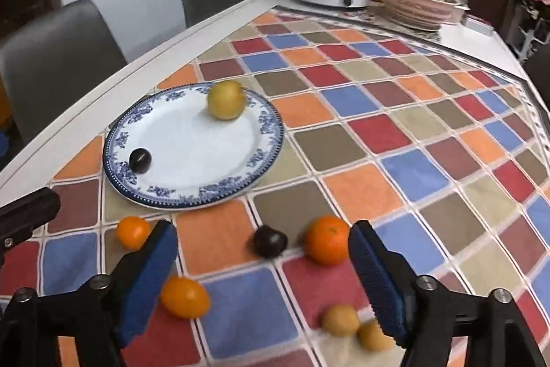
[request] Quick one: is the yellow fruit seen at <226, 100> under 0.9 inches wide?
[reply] no
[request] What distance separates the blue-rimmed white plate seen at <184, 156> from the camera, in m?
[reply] 0.317
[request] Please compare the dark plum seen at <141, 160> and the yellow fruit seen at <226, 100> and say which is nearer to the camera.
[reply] dark plum
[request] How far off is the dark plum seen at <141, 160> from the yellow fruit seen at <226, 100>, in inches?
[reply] 4.7
